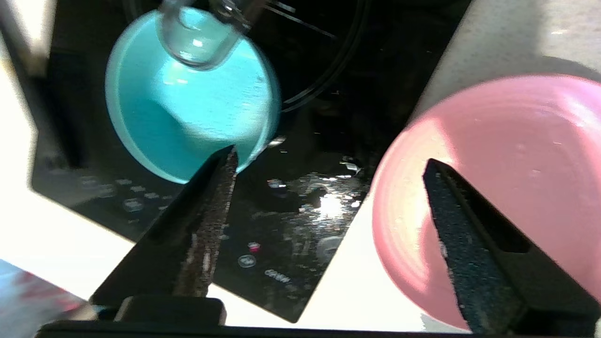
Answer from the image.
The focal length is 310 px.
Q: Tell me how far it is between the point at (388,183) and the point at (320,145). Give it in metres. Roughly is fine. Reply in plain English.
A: A string stretched from the point at (388,183) to the point at (320,145) would measure 0.06 m.
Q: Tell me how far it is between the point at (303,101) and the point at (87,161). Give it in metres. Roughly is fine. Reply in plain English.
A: A string stretched from the point at (303,101) to the point at (87,161) would measure 0.20 m.
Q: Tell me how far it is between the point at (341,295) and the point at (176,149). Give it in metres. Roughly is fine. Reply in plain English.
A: A string stretched from the point at (341,295) to the point at (176,149) would measure 0.19 m.
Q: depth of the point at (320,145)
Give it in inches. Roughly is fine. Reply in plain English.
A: Seen from the camera, the point at (320,145) lies at a depth of 10 in.
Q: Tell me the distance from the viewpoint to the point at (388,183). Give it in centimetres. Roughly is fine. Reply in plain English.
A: In this image, the depth of the point at (388,183) is roughly 23 cm.
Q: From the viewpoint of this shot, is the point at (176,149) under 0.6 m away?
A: Yep
